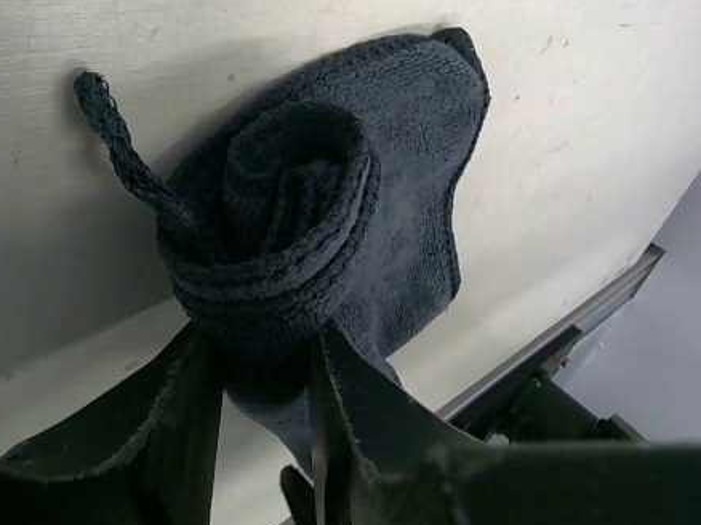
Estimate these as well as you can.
1. Is the dark navy towel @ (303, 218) left or right of the gripper, and by how much (inches)? Positive means right.
0.3
